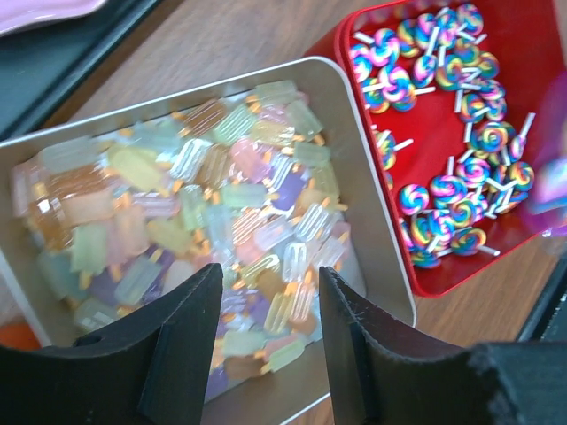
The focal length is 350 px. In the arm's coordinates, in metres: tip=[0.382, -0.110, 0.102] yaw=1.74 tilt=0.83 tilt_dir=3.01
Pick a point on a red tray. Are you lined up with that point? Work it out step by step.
Red tray: at (520, 27)
Going straight down, the gripper lands at: (236, 246)
Error right in the image ≈ 0.220 m
Error up in the image ≈ 0.166 m
Image right, in the arm's axes = (cos(yaw), sin(yaw)) = (cos(1.74), sin(1.74)) = (-0.168, 0.986)
Image up, in the arm's axes = (-sin(yaw), cos(yaw)) = (-0.986, -0.168)
Move = error right × image right + error up × image up = 0.220 × (-0.168, 0.986) + 0.166 × (-0.986, -0.168) = (-0.201, 0.189) m
Target = tip + move = (0.382, -0.110) + (-0.201, 0.189) = (0.181, 0.079) m
Distance to move = √((-0.201)² + 0.189²) = 0.276 m
Lined up (within 0.02 m)? 0.276 ≥ 0.02, so no
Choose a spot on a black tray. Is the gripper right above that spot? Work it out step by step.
Black tray: at (46, 61)
Going straight down, the gripper lands at: (236, 246)
Error right in the image ≈ -0.103 m
Error up in the image ≈ 0.104 m
Image right, in the arm's axes = (cos(yaw), sin(yaw)) = (cos(1.74), sin(1.74)) = (-0.168, 0.986)
Image up, in the arm's axes = (-sin(yaw), cos(yaw)) = (-0.986, -0.168)
Move = error right × image right + error up × image up = -0.103 × (-0.168, 0.986) + 0.104 × (-0.986, -0.168) = (-0.085, -0.119) m
Target = tip + move = (0.382, -0.110) + (-0.085, -0.119) = (0.297, -0.229) m
Distance to move = √((-0.085)² + (-0.119)²) = 0.146 m
Lined up (within 0.02 m)? 0.146 ≥ 0.02, so no
